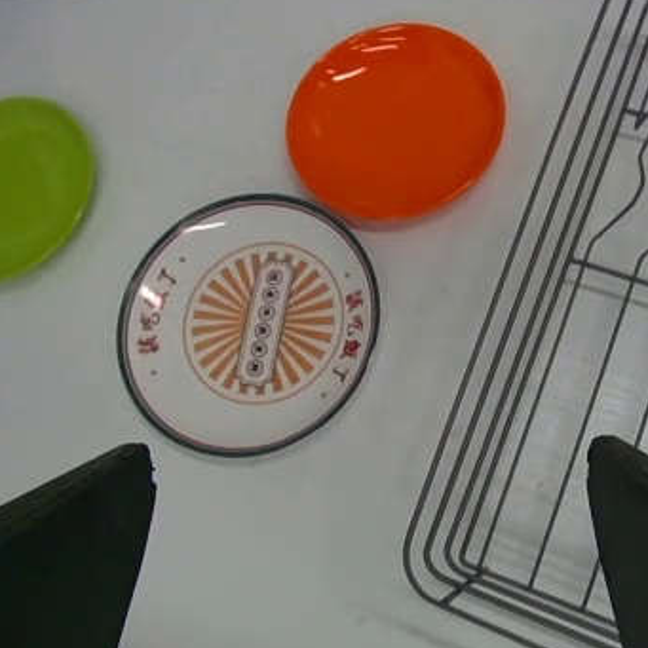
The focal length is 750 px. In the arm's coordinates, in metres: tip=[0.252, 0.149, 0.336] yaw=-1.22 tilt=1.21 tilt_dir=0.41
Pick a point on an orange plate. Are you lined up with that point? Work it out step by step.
Orange plate: at (398, 116)
Spot straight below the gripper: (475, 561)
Error right in the picture ≈ -0.039 m
Error up in the picture ≈ 0.297 m
Picture right, in the arm's axes = (cos(yaw), sin(yaw)) = (cos(-1.22), sin(-1.22)) = (0.344, -0.939)
Picture up, in the arm's axes = (-sin(yaw), cos(yaw)) = (0.939, 0.344)
Move = error right × picture right + error up × picture up = -0.039 × (0.344, -0.939) + 0.297 × (0.939, 0.344) = (0.265, 0.139) m
Target = tip + move = (0.252, 0.149) + (0.265, 0.139) = (0.517, 0.288) m
Length of the move = √(0.265² + 0.139²) = 0.299 m
Lined up (within 0.02 m)? 0.299 ≥ 0.02, so no
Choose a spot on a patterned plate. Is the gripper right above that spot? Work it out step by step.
Patterned plate: at (249, 310)
Spot straight below the gripper: (475, 561)
Error right in the picture ≈ -0.143 m
Error up in the picture ≈ 0.164 m
Picture right, in the arm's axes = (cos(yaw), sin(yaw)) = (cos(-1.22), sin(-1.22)) = (0.344, -0.939)
Picture up, in the arm's axes = (-sin(yaw), cos(yaw)) = (0.939, 0.344)
Move = error right × picture right + error up × picture up = -0.143 × (0.344, -0.939) + 0.164 × (0.939, 0.344) = (0.105, 0.191) m
Target = tip + move = (0.252, 0.149) + (0.105, 0.191) = (0.357, 0.340) m
Length of the move = √(0.105² + 0.191²) = 0.218 m
Lined up (within 0.02 m)? 0.218 ≥ 0.02, so no
